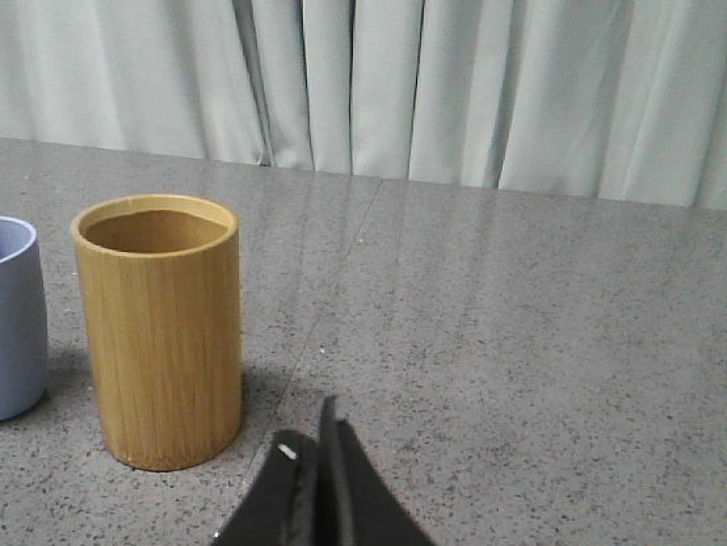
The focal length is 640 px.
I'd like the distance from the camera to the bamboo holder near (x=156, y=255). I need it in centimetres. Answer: 29.2 cm
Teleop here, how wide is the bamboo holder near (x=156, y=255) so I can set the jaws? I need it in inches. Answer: 3.0 in
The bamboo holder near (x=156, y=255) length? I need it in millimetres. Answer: 150 mm
